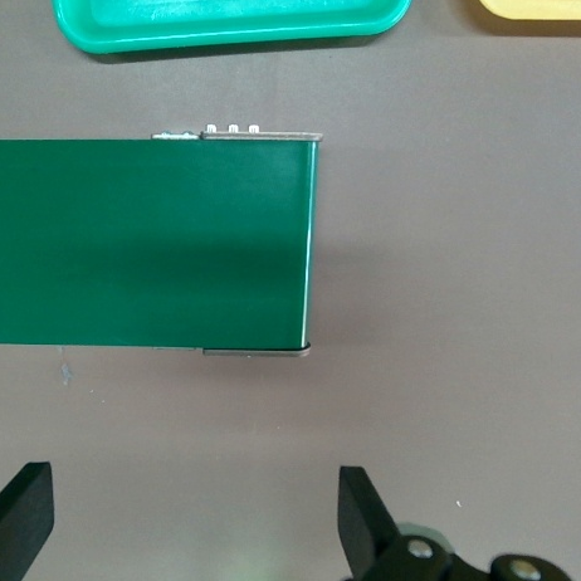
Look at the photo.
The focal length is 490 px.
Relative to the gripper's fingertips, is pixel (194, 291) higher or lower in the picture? Pixel (194, 291) is higher in the picture.
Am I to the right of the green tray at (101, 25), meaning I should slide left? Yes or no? yes
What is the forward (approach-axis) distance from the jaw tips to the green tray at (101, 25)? 0.226 meters along the approach axis.
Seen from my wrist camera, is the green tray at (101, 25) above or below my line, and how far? Jog 0.241 meters up.
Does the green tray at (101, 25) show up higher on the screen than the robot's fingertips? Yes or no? Yes.
